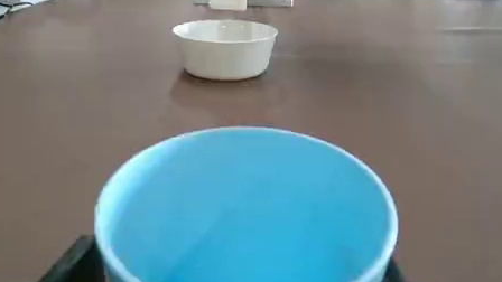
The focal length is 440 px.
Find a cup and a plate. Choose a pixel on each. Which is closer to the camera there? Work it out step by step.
Cup: pixel (247, 243), depth: about 15.6 cm
Plate: pixel (224, 47), depth: about 44.5 cm
Depths: 15.6 < 44.5
Answer: cup
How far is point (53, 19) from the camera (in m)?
0.770
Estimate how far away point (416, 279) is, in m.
0.201
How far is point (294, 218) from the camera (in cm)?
14.9
